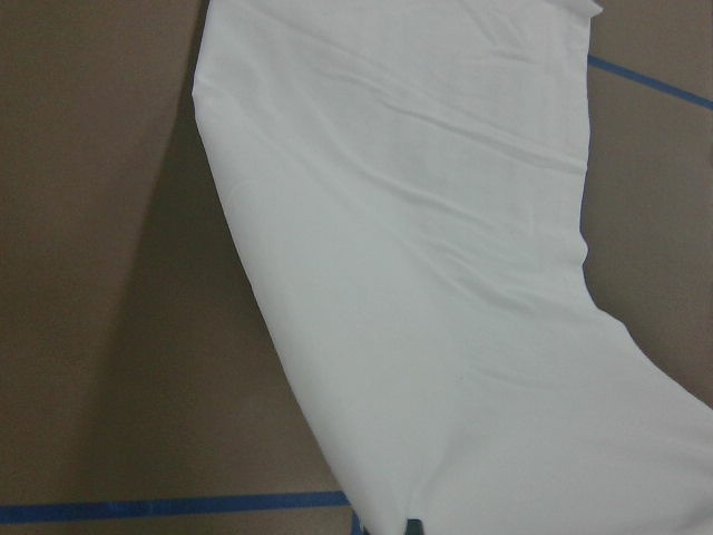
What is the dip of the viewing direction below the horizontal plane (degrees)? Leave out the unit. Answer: 66
